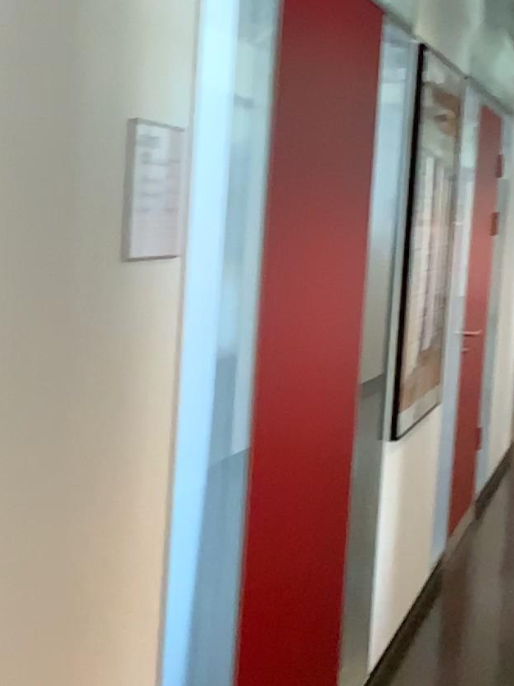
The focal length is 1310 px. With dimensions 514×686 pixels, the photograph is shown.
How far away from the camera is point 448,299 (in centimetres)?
482

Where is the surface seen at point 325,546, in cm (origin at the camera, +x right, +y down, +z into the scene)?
(18, 53, 345)

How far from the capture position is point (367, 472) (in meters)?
3.86

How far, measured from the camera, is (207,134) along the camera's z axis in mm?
2425

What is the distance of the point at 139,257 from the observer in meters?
2.02

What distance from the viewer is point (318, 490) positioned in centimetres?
332

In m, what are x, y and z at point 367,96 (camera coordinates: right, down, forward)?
(0.29, -0.65, 3.43)

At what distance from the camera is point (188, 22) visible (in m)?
2.18

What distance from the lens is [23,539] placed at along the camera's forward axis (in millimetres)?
1731

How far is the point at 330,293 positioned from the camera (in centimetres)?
331

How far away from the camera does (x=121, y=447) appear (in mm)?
2025
